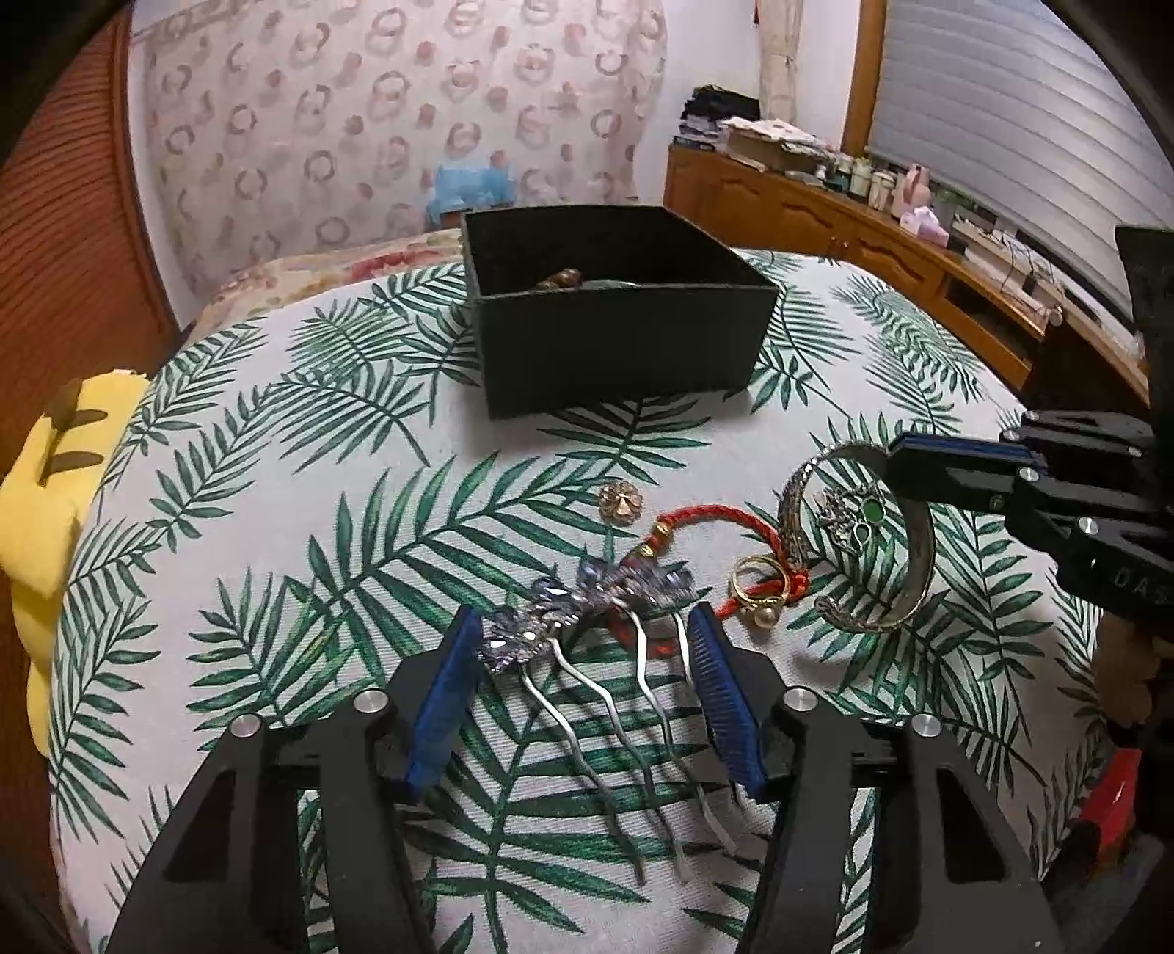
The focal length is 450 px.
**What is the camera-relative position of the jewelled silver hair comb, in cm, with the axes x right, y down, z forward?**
(0.0, 3.1, 12.4)

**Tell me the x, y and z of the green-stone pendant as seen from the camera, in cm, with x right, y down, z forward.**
(11.0, 0.8, 16.1)

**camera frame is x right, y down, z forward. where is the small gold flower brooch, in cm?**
(1.2, 0.2, 15.6)

